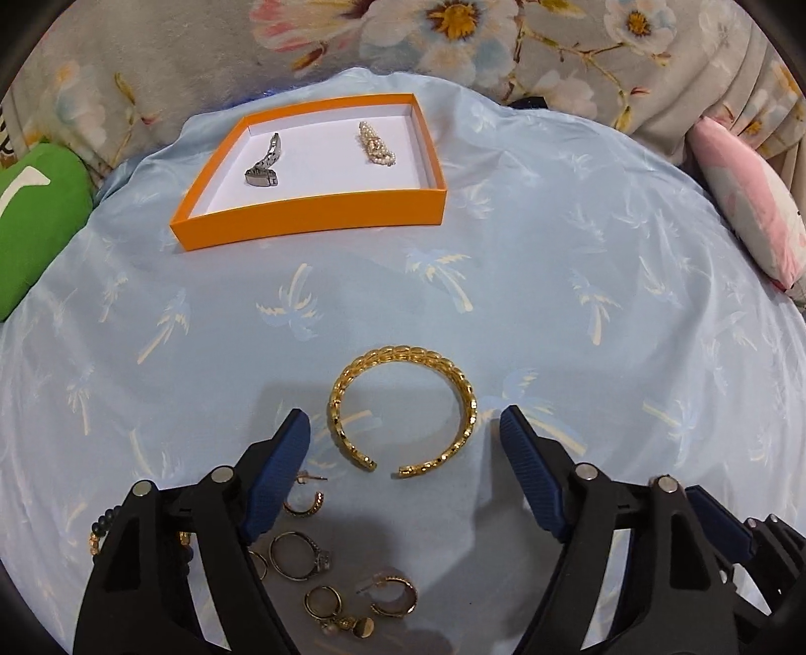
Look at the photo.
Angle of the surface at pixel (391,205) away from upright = 4°
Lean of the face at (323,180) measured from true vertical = 81°
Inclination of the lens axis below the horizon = 52°
